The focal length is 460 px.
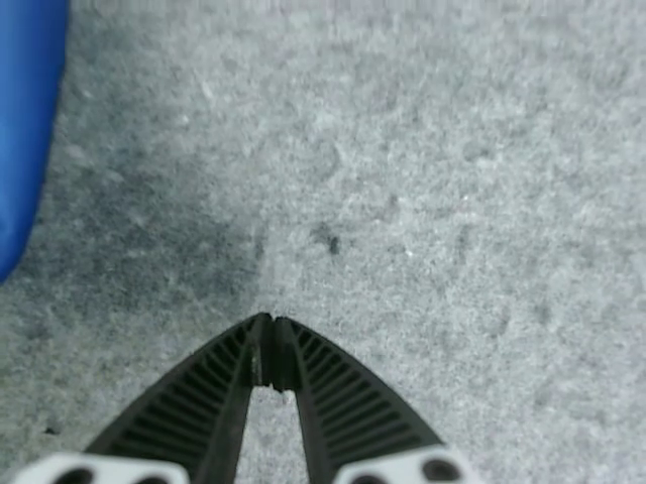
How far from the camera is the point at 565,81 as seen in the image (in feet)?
0.554

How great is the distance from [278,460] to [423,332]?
0.070m

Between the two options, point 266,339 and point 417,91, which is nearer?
point 266,339

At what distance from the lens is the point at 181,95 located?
17.5 cm

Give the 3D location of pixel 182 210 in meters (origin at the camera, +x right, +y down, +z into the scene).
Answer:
(-0.050, -0.010, 0.171)

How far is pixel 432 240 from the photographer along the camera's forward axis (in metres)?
0.168

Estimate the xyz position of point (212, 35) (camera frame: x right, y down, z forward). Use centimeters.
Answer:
(-4.0, -7.8, 17.7)

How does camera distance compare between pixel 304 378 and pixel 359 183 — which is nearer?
pixel 304 378

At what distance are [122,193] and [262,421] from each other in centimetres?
10.0

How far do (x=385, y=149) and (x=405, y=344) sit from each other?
0.072 m

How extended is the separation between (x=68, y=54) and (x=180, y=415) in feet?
0.520

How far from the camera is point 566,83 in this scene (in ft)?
0.554

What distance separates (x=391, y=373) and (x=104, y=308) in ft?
0.355

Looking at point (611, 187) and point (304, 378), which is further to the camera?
point (611, 187)

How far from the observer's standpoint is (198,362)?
0.103 m

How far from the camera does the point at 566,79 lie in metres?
0.169

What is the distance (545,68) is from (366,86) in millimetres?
66

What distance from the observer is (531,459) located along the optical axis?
16.0 centimetres

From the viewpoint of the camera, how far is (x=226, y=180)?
0.171 meters

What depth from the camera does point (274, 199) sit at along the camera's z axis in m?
0.170

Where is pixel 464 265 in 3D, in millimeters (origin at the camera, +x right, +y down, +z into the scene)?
(54, 10, 167)
